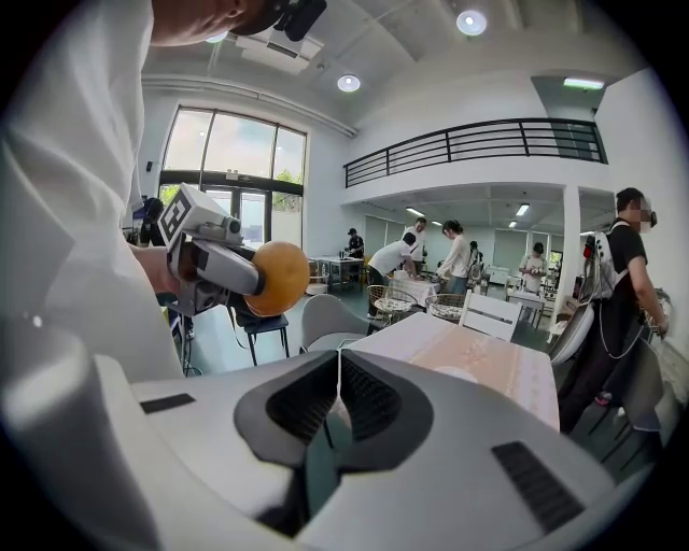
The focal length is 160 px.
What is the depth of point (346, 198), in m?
4.785
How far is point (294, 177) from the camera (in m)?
4.084
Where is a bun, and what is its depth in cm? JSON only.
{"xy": [278, 277], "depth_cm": 14.5}
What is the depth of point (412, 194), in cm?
384.4
